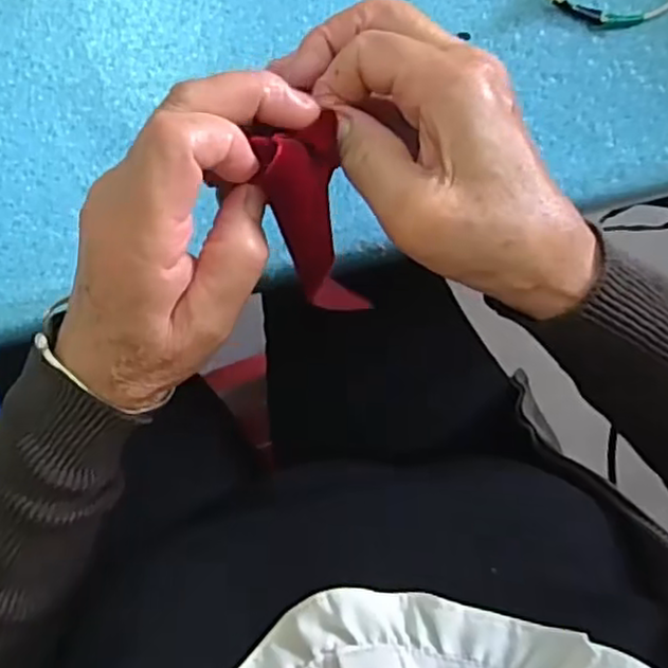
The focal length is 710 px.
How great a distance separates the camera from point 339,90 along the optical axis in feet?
0.889

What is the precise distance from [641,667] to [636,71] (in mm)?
336

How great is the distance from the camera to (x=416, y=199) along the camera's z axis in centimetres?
24.3

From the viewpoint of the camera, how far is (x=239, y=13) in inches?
15.37

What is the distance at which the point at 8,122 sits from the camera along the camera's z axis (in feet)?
1.233

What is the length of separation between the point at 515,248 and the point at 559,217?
2.1 centimetres

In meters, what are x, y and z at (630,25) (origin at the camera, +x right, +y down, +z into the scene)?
(0.173, -0.184, 0.425)

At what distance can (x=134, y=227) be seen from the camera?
0.738 feet

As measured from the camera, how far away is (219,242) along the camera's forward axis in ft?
0.823

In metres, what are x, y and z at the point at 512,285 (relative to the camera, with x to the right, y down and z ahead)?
(0.061, -0.019, 0.257)

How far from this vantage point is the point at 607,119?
0.430m

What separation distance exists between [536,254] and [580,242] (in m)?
0.019

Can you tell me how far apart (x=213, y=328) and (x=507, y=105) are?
0.131 m

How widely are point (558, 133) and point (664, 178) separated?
67 mm

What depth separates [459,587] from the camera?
26.3cm

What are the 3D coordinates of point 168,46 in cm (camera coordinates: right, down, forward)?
(-9.5, -16.6, 38.4)

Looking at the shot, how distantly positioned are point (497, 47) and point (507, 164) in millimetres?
206

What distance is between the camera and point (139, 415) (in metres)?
0.282
